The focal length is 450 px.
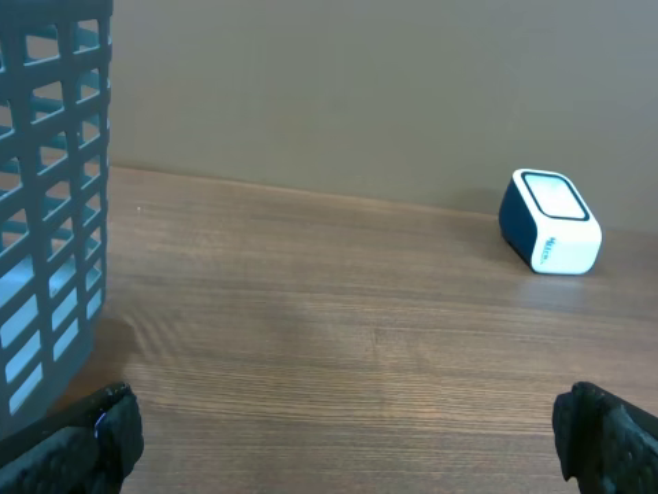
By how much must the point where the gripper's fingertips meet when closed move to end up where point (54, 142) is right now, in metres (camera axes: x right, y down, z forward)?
(-0.132, -0.083, 0.118)

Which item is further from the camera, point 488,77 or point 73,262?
point 488,77

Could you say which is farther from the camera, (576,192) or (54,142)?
(576,192)

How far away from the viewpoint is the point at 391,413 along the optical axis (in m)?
0.31

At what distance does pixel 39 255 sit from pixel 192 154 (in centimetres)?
41.4

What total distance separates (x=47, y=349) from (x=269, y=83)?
41.5 centimetres

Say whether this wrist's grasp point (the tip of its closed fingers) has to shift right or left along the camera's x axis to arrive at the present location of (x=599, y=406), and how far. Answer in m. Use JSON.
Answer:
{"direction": "right", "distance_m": 0.047}

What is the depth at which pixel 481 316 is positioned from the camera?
0.43 meters

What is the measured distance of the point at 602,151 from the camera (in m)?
0.61

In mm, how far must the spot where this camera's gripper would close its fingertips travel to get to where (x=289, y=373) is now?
247

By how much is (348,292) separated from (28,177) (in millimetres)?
288

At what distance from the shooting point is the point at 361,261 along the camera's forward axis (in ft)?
1.59

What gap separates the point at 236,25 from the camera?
20.70 inches

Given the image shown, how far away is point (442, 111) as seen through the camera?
579 mm

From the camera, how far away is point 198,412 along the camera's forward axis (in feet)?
0.97

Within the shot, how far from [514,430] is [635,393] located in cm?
13.6

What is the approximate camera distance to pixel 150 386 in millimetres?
307

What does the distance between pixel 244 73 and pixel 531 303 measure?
430mm

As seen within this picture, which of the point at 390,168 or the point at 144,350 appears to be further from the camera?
the point at 390,168

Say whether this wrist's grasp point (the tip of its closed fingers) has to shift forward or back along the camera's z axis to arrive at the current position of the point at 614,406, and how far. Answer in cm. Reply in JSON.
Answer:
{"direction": "back", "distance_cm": 1.7}

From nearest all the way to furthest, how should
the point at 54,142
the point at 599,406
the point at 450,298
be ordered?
the point at 599,406 → the point at 54,142 → the point at 450,298

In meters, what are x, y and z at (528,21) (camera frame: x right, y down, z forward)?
(0.242, -0.273, 0.522)

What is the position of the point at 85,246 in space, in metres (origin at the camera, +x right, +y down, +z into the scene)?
(-0.140, 0.000, 0.265)

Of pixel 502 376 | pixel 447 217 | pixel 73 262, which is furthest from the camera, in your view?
pixel 447 217

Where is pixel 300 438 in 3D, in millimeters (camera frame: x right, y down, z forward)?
(-18, 123, 286)

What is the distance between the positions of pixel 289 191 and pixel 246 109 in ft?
0.40

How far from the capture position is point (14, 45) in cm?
16.7
